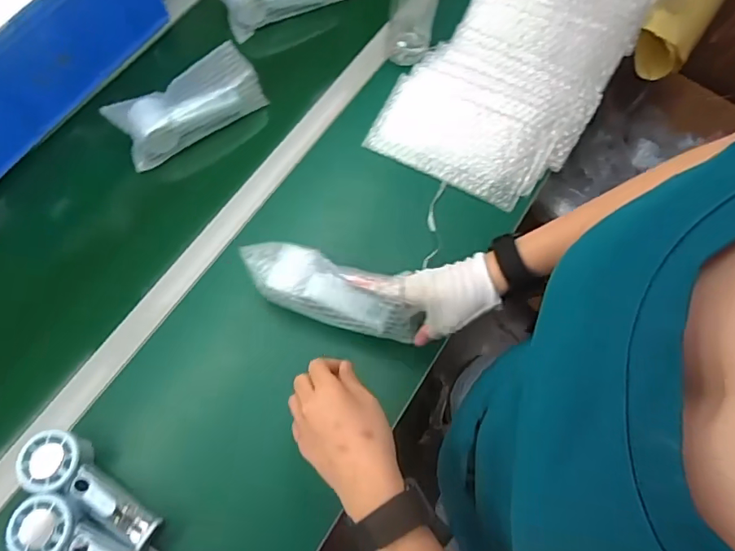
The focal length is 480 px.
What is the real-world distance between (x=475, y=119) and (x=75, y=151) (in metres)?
0.659

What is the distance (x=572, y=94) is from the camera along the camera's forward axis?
0.688 m

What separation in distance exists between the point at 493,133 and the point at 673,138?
0.563 meters

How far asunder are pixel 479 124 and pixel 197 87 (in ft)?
1.300

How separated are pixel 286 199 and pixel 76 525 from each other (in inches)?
17.13

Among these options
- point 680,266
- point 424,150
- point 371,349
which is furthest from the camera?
point 424,150

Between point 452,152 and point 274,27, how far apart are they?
1.255 feet

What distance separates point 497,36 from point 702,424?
2.189 feet

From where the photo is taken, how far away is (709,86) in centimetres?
109.0

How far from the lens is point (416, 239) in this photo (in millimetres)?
640

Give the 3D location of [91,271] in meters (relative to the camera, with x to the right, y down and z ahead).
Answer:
(-0.498, -0.008, 0.809)

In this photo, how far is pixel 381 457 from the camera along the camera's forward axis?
1.175 feet

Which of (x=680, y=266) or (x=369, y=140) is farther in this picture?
(x=369, y=140)

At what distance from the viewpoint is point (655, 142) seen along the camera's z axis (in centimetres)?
100.7

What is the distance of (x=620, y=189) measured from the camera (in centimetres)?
43.9

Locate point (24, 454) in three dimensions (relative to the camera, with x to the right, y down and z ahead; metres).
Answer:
(-0.341, 0.178, 0.441)

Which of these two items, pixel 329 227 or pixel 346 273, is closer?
pixel 346 273

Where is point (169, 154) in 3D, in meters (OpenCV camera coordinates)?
(-0.287, -0.176, 0.660)

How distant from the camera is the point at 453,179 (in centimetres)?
66.6

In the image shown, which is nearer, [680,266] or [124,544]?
[680,266]

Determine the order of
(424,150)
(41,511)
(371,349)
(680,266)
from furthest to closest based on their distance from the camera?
(424,150)
(371,349)
(41,511)
(680,266)

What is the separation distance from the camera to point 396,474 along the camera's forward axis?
1.163 feet

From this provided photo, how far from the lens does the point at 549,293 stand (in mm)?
269
